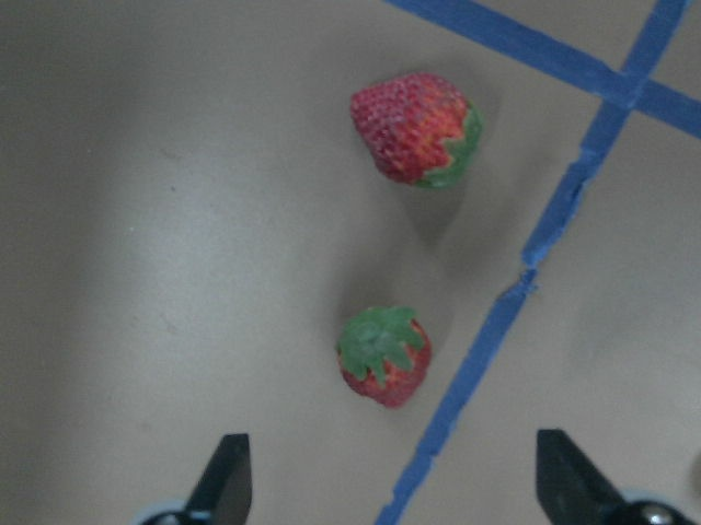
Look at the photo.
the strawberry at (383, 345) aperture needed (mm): 31
